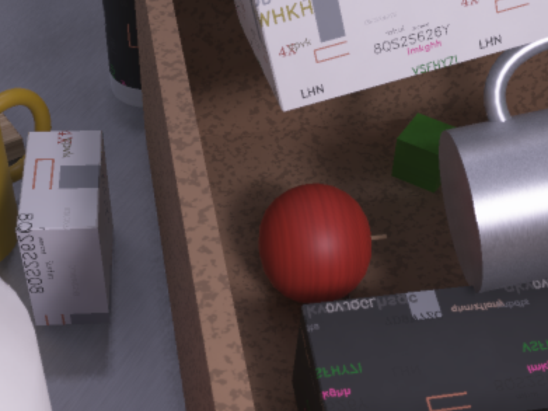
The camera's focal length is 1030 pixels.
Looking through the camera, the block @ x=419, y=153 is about 0.64 metres away.
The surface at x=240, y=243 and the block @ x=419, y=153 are 0.13 metres apart.
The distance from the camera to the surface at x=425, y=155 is 0.64 metres.
